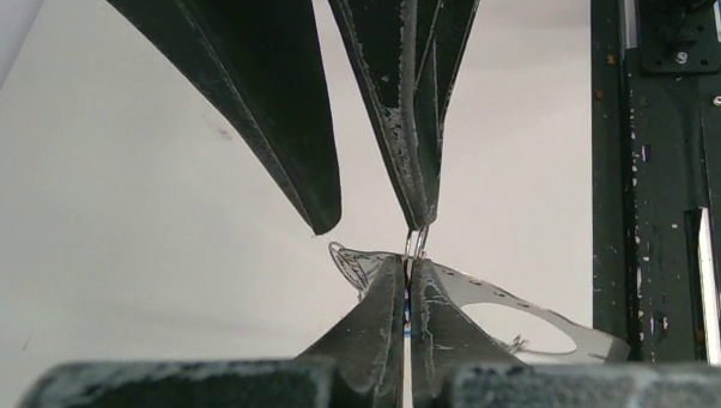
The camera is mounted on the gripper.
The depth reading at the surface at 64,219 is 58.2 centimeters.
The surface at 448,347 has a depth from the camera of 8.2 centimeters.
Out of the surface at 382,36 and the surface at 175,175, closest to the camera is the surface at 382,36.
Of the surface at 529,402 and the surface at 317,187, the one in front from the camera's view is the surface at 529,402.
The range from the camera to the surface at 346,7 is 9.0 centimeters.
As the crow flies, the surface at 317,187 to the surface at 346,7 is 5.5 centimeters.
